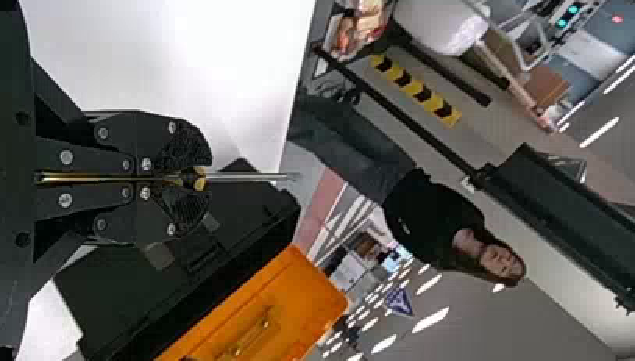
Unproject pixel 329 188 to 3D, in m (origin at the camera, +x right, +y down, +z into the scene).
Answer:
(0.159, 0.098, 4.303)

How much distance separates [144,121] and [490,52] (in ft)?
9.301

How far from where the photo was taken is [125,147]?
129mm

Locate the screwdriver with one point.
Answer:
[245,177]

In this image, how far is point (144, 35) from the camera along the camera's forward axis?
325mm

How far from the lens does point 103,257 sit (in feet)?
1.585

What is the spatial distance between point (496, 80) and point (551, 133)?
55.0 centimetres

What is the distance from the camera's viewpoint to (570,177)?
1.477 m

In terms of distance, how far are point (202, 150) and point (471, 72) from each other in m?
2.742

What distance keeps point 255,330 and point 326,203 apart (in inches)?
162.92

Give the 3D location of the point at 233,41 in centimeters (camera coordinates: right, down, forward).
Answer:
(-10.4, -17.1, 41.4)

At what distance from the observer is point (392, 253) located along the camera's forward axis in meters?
9.363

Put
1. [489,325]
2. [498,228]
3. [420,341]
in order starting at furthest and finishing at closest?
1. [420,341]
2. [489,325]
3. [498,228]

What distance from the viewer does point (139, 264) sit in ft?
1.580

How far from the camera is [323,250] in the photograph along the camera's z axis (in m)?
7.092

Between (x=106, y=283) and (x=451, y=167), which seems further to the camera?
(x=451, y=167)

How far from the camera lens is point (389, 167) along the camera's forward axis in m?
1.813

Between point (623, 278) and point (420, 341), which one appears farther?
point (420, 341)

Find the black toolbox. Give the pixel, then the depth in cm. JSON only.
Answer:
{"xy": [144, 286], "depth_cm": 46.5}
